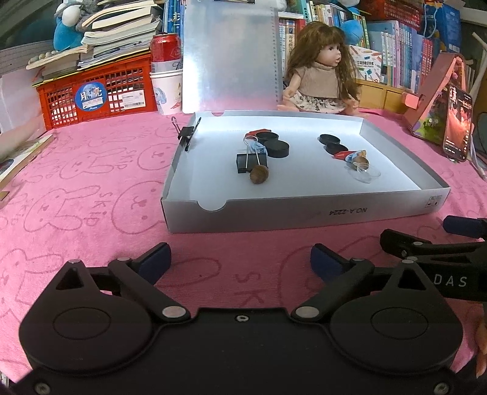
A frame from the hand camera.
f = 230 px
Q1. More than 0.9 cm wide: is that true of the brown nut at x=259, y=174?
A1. Yep

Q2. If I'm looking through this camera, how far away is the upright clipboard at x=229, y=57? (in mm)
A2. Looking through the camera, the upright clipboard at x=229, y=57 is about 441 mm away.

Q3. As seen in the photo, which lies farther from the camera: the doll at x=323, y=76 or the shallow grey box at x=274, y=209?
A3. For the doll at x=323, y=76 versus the shallow grey box at x=274, y=209, the deeper object is the doll.

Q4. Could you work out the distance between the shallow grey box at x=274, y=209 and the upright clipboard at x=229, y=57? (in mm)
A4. The distance from the shallow grey box at x=274, y=209 to the upright clipboard at x=229, y=57 is 417 mm.

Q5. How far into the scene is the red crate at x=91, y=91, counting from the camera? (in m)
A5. In camera coordinates, the red crate at x=91, y=91 has a depth of 0.447 m.

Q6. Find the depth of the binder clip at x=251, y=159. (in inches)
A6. From the viewpoint of this photo, the binder clip at x=251, y=159 is 9.8 in away.

